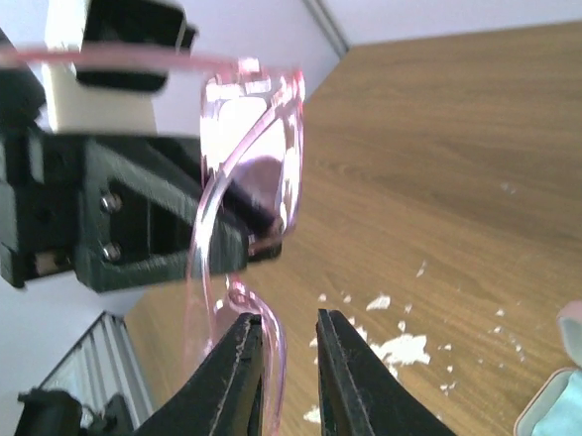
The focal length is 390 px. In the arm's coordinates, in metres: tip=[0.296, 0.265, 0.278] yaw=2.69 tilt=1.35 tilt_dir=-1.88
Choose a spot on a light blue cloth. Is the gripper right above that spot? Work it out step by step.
Light blue cloth: at (576, 415)
Where the gripper would land: below the picture
Error right in the picture ≈ 0.051 m
Error up in the picture ≈ 0.046 m
Picture right, in the arm's axes = (cos(yaw), sin(yaw)) = (cos(2.69), sin(2.69)) = (-0.900, 0.436)
Picture up, in the arm's axes = (-sin(yaw), cos(yaw)) = (-0.436, -0.900)
Move = error right × picture right + error up × picture up = 0.051 × (-0.900, 0.436) + 0.046 × (-0.436, -0.900) = (-0.066, -0.019) m
Target = tip + move = (0.296, 0.265) + (-0.066, -0.019) = (0.230, 0.246) m
Length of the move = √((-0.066)² + (-0.019)²) = 0.069 m
Lined up (within 0.02 m)? 0.069 ≥ 0.02, so no
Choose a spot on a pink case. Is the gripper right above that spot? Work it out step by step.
Pink case: at (580, 319)
Where the gripper would land: below the picture
Error right in the picture ≈ 0.076 m
Error up in the picture ≈ 0.068 m
Picture right, in the arm's axes = (cos(yaw), sin(yaw)) = (cos(2.69), sin(2.69)) = (-0.900, 0.436)
Picture up, in the arm's axes = (-sin(yaw), cos(yaw)) = (-0.436, -0.900)
Move = error right × picture right + error up × picture up = 0.076 × (-0.900, 0.436) + 0.068 × (-0.436, -0.900) = (-0.098, -0.028) m
Target = tip + move = (0.296, 0.265) + (-0.098, -0.028) = (0.198, 0.237) m
Length of the move = √((-0.098)² + (-0.028)²) = 0.102 m
Lined up (within 0.02 m)? 0.102 ≥ 0.02, so no
